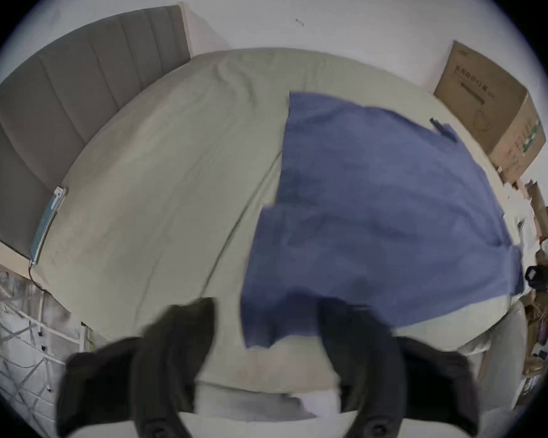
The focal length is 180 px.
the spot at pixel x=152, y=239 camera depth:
15.3 cm.
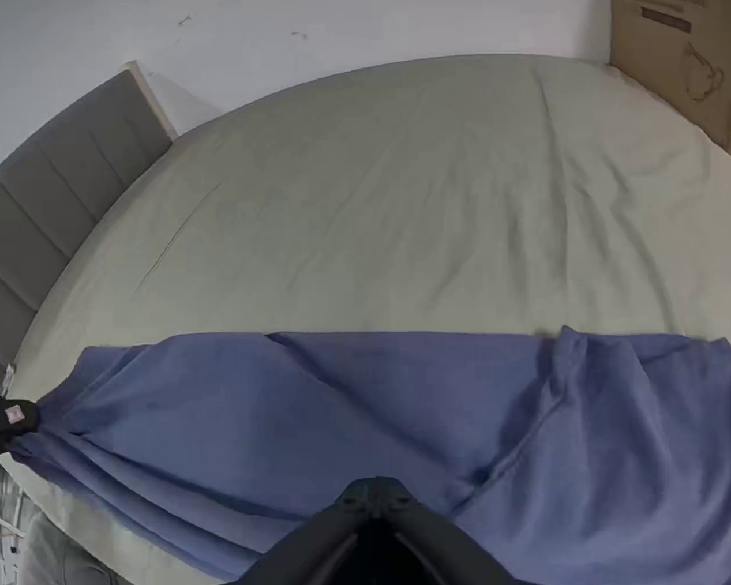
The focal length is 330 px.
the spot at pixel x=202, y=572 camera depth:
14.0 cm.
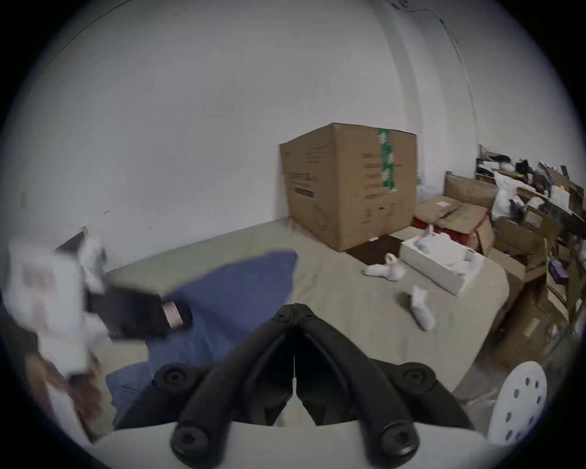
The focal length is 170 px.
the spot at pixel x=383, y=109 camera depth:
117.8 cm.
